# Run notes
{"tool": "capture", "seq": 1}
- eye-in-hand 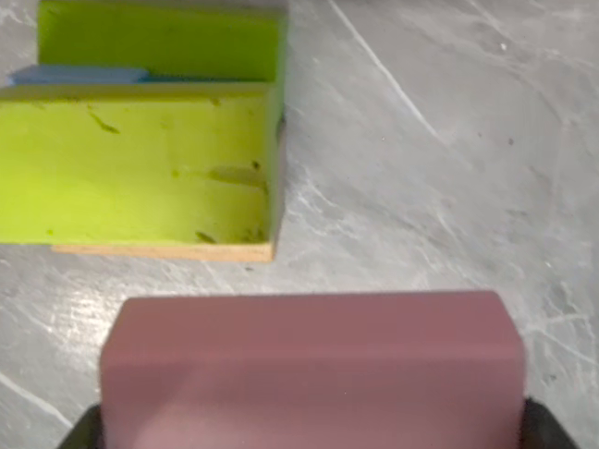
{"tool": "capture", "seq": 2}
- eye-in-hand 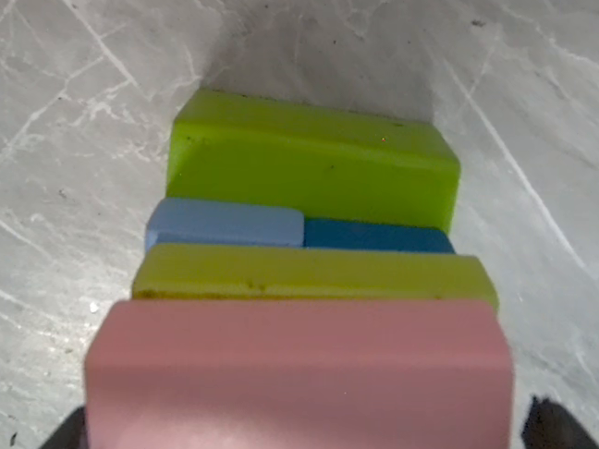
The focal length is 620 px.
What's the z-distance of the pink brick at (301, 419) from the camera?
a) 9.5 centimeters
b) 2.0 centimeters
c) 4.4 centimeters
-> a
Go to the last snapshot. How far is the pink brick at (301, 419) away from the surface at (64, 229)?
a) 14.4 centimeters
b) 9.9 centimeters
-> b
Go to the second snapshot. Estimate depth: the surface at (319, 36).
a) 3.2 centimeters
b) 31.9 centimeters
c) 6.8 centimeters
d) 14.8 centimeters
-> d
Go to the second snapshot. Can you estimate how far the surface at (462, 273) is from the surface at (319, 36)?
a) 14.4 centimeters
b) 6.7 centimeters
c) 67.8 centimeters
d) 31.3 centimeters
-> b
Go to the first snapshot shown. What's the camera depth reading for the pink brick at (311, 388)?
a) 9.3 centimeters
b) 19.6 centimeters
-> a
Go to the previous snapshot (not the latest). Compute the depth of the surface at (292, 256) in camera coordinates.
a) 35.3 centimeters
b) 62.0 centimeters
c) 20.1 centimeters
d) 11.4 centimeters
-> c
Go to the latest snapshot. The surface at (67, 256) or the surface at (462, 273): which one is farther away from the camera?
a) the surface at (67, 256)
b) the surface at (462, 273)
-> a
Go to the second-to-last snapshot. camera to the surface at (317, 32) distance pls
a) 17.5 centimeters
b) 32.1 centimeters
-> a
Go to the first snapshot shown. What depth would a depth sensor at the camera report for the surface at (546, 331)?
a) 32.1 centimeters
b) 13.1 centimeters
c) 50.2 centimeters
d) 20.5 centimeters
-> d
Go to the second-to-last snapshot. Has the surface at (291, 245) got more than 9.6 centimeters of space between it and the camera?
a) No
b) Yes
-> b
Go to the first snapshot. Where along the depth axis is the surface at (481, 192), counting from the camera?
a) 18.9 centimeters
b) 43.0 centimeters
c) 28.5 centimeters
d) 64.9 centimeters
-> a
